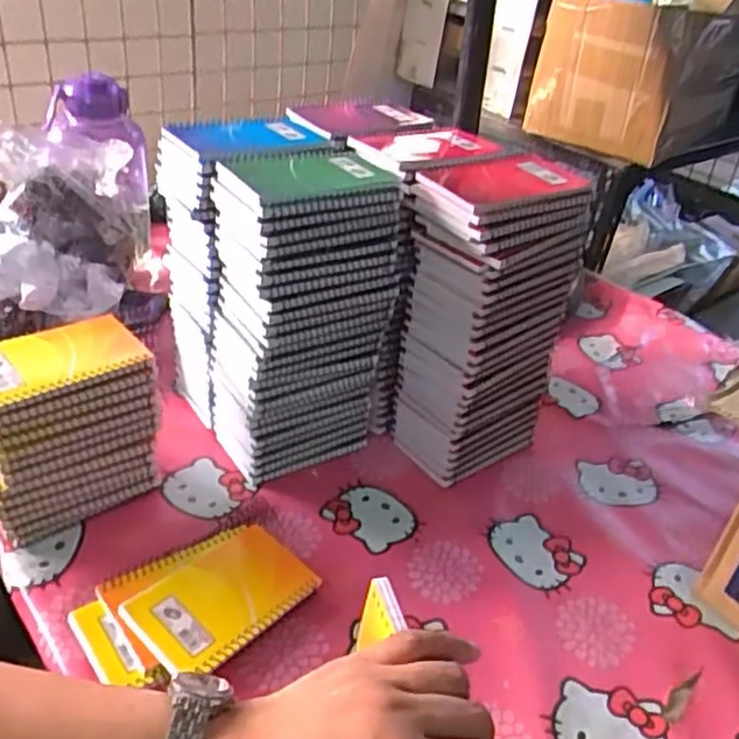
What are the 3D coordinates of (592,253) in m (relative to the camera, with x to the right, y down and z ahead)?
(0.356, -0.185, 1.168)

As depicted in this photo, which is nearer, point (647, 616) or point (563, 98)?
point (647, 616)

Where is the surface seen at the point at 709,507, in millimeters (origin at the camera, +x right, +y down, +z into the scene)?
(338, 137, 728)

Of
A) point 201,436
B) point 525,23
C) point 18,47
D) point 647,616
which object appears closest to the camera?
point 647,616

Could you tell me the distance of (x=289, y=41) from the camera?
1.200 m

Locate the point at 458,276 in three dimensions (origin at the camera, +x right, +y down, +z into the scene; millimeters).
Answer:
(75, -78, 616)

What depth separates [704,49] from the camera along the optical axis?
104.0 centimetres

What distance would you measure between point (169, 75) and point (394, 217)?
0.669 metres

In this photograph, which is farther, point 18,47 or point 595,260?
point 595,260

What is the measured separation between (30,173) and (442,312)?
44.2cm

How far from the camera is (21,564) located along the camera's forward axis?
23.19 inches

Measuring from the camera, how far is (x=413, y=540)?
0.655 meters

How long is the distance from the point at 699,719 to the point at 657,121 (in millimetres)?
816

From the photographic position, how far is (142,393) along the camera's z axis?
599mm

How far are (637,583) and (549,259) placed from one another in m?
0.292

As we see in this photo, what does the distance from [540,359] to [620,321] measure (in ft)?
1.203

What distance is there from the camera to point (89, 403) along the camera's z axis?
1.883 feet

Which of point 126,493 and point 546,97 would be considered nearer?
point 126,493

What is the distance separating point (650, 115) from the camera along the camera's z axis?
1048 mm

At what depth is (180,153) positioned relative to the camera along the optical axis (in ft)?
2.063

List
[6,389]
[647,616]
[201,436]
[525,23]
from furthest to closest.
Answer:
[525,23], [201,436], [647,616], [6,389]

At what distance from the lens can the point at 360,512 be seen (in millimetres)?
683
